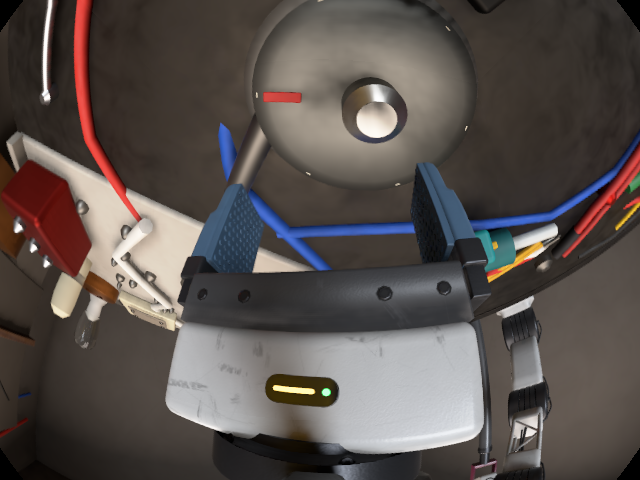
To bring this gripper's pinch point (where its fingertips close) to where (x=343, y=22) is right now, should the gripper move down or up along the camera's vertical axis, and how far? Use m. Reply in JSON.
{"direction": "up", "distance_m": 0.112}

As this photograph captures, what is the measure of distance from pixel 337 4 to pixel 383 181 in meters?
0.15

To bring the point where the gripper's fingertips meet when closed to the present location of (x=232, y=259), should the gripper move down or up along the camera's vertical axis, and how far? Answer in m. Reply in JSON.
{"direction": "down", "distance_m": 0.035}

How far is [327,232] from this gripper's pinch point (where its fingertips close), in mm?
182

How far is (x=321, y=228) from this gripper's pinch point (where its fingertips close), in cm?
18.3

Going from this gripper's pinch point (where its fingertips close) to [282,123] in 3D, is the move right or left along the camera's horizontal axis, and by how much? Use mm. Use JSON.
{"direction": "left", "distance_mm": 35}

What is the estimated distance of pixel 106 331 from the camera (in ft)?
4.47

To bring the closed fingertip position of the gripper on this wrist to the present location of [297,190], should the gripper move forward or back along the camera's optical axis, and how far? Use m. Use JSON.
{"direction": "forward", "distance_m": 0.140}

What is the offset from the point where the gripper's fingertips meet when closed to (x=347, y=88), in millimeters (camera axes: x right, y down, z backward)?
(13, -80, -6)

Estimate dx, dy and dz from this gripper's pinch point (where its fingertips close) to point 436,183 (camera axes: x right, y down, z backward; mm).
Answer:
(47, -1, 36)

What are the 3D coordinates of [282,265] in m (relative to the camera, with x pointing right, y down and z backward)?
(-0.065, 0.044, -0.392)

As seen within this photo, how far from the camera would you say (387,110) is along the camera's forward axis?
0.12m

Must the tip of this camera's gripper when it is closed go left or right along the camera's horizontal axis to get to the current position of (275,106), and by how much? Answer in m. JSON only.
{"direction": "left", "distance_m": 0.039}

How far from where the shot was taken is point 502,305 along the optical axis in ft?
1.87

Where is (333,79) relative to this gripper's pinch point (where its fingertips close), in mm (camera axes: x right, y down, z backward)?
(4, -86, -3)

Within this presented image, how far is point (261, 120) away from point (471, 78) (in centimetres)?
16.9

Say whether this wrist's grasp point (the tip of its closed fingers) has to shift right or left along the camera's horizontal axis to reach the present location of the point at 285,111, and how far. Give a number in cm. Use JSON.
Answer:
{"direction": "left", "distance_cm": 3.2}

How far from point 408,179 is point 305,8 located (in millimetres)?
169

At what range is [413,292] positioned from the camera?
6.0 centimetres

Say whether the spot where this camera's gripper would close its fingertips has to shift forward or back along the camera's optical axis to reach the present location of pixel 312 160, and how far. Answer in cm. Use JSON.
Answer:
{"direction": "forward", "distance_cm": 6.1}
